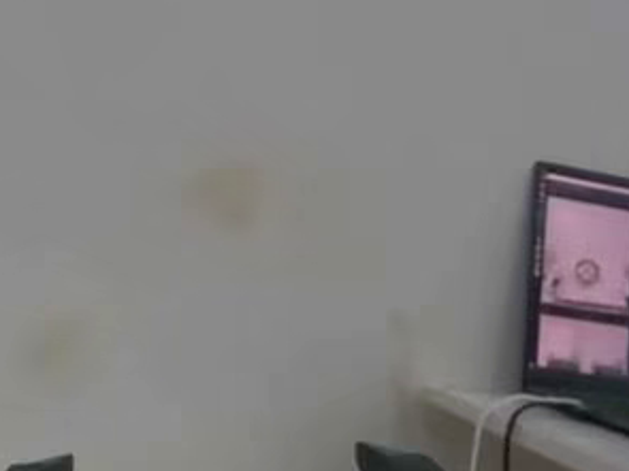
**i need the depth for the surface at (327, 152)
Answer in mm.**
Approx. 753 mm

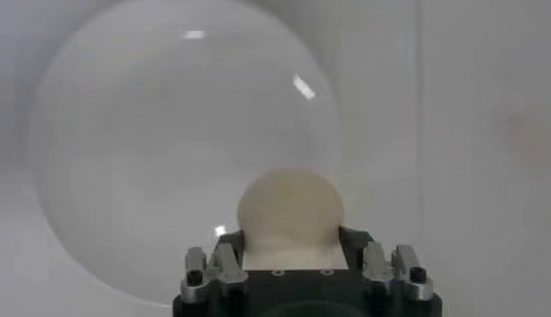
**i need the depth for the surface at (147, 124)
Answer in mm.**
Approx. 347 mm

